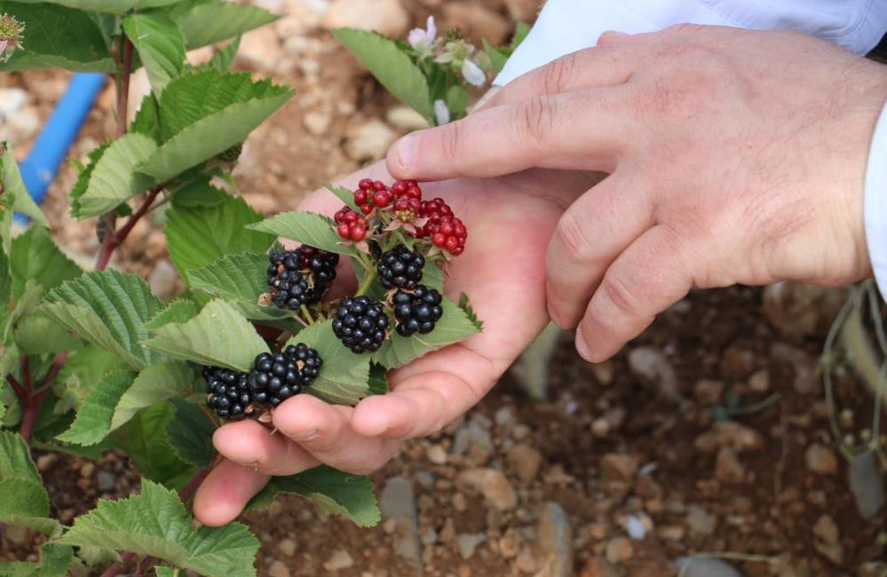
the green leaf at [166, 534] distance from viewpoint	0.510 metres
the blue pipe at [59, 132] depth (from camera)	0.839 metres
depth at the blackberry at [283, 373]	0.504 metres
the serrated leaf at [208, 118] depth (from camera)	0.538 metres
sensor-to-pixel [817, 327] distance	0.856 metres
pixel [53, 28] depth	0.578 metres
